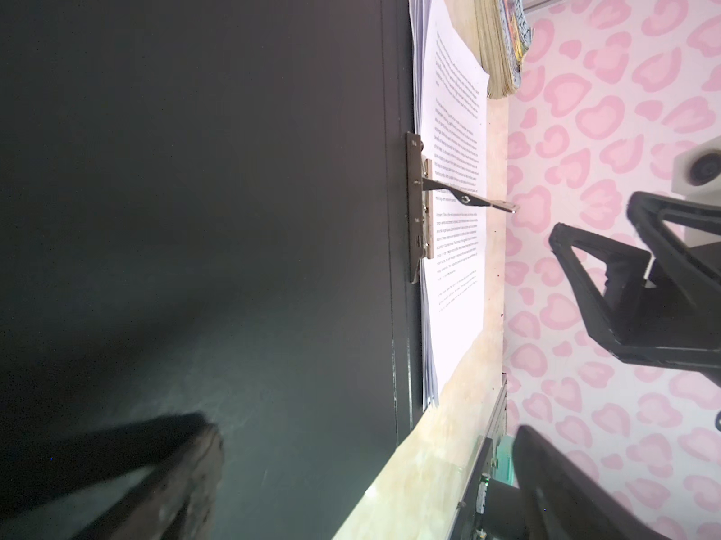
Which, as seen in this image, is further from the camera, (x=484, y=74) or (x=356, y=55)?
(x=484, y=74)

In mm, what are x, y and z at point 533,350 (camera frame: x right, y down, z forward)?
(387, 170, 671)

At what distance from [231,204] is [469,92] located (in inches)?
13.13

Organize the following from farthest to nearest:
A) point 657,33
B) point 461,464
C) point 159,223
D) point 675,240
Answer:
point 657,33
point 461,464
point 675,240
point 159,223

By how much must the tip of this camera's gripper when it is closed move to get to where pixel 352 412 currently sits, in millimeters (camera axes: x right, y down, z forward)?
(-5, 21, 69)

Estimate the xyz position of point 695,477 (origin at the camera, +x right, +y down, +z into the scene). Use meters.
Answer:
(0.617, 0.357, 0.547)

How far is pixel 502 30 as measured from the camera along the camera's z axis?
369mm

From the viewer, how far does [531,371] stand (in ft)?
2.220

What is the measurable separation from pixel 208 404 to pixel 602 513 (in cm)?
10.4

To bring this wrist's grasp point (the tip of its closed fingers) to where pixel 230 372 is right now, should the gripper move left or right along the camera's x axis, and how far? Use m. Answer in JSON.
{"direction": "left", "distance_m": 0.045}

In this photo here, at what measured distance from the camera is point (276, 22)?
113 millimetres

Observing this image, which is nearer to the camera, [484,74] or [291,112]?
[291,112]

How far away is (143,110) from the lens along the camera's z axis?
0.079 meters

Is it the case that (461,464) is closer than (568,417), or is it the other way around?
(461,464)

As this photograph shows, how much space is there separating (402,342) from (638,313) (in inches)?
6.08

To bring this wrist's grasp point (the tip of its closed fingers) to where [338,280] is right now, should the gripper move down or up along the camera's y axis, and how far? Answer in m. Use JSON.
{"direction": "up", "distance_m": 0.046}

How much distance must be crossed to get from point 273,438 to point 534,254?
2.218 ft

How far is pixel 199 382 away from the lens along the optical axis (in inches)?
3.73

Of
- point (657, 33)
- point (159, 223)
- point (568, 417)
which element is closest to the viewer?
point (159, 223)

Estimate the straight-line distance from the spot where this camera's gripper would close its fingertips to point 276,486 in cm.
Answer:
5.4

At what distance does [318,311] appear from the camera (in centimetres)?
13.6

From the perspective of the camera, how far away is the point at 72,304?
7.0cm

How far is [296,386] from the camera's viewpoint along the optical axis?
0.128 meters

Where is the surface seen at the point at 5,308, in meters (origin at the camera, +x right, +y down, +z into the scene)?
(-0.071, 0.007, 0.061)

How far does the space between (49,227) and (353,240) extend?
109 millimetres

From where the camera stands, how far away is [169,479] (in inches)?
2.85

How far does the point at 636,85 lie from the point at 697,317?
58.4 centimetres
